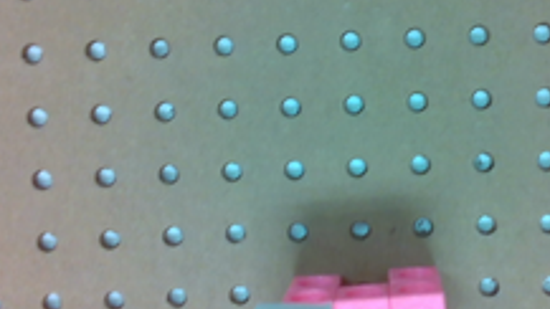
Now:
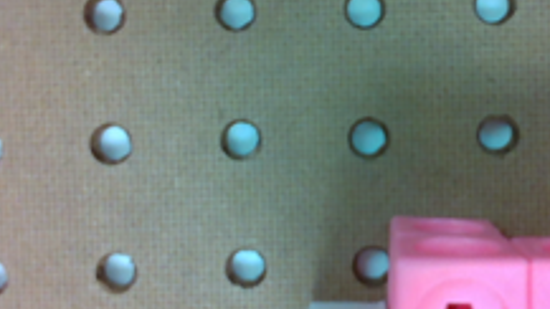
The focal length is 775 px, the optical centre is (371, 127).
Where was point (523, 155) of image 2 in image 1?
[372, 240]
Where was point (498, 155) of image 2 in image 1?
[360, 240]
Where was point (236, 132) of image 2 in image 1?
[233, 229]
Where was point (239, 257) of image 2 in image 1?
[236, 289]
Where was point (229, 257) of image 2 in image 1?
[231, 289]
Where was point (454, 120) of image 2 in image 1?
[339, 223]
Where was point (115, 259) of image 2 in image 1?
[175, 291]
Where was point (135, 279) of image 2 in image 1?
[186, 301]
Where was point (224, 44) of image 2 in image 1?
[227, 188]
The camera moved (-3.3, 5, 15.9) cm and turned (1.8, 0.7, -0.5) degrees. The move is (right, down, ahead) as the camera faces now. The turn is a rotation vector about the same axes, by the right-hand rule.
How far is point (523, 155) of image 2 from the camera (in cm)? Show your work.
Match in image 1: (372, 240)
Lens distortion: small
With the camera's turn undone = (372, 240) rotated by (-1.8, -0.7, 0.5) degrees = (361, 265)
Disparity in x = 361 - 523 = -162 px
Pixels from centre = 361 - 371 = -10 px
Depth = (focal length × move right - pixels from centre × move ahead) / disparity = (775 × (-3.3) - (-10) × 15.9) / (-162) = (-2557.5 - (-159)) / (-162) = -2398.5 / (-162) = 14.8 cm
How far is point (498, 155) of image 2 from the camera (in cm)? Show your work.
Match in image 1: (360, 240)
Lens distortion: small
With the camera's turn undone = (360, 240) rotated by (-1.8, -0.7, 0.5) degrees = (349, 265)
Disparity in x = 349 - 498 = -149 px
Pixels from centre = 349 - 371 = -22 px
Depth = (focal length × move right - pixels from centre × move ahead) / disparity = (775 × (-3.3) - (-22) × 15.9) / (-149) = (-2557.5 - (-349.8)) / (-149) = -2207.7 / (-149) = 14.8 cm
